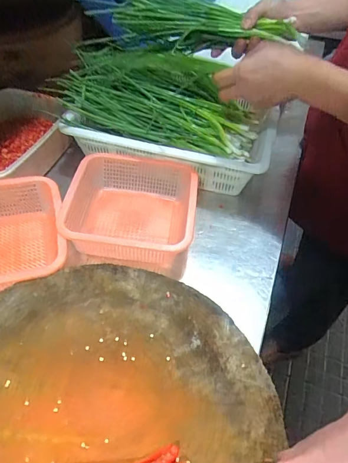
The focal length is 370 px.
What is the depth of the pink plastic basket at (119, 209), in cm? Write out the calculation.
Opposite edges: (59, 212), (195, 211)
True size ≈ 23.4 cm
Size in pixels = √((195 − 59)² + (212 − 211)²) = 136 px
Depth = focal length × true size ÷ size in pixels = 370 × 23.4 ÷ 136 = 63.7 cm
